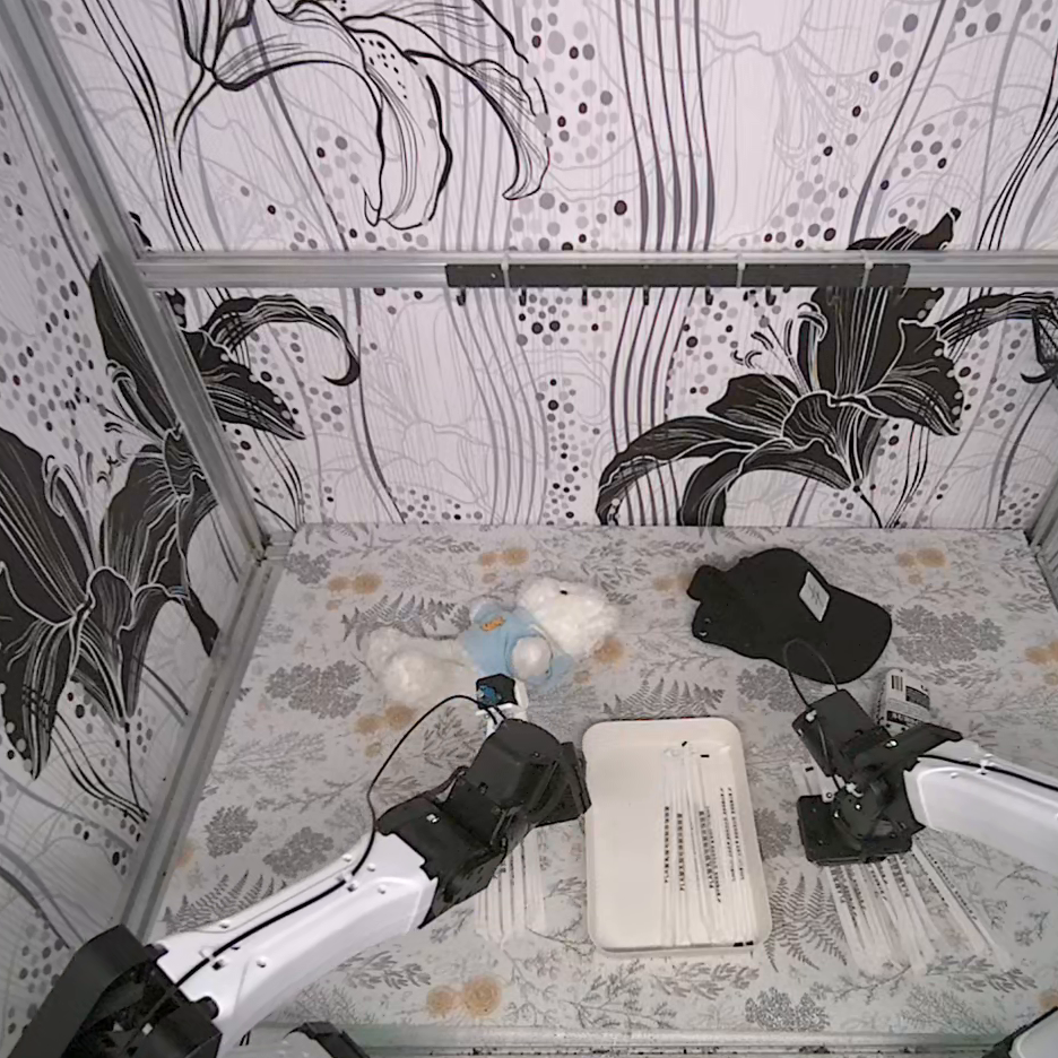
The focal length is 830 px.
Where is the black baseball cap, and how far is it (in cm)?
(775, 606), 107.4 cm
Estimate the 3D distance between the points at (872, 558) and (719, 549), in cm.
22.3
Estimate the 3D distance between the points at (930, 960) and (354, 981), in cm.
58.9
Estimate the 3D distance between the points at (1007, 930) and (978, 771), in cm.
37.2
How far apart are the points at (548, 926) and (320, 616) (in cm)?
54.6
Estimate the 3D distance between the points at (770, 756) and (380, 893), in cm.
57.4
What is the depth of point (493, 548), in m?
1.230
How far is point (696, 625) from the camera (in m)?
1.121
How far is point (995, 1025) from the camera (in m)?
0.808
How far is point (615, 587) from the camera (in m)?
1.181
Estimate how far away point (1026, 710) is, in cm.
104.5
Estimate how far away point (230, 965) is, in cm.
46.1
